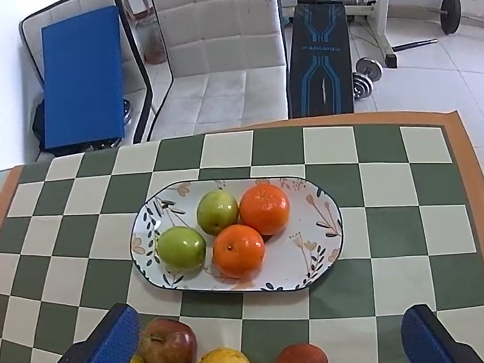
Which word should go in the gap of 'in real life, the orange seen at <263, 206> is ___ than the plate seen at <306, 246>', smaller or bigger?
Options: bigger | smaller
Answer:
smaller
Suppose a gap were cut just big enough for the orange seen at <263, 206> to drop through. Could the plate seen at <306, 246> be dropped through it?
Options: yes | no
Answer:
no
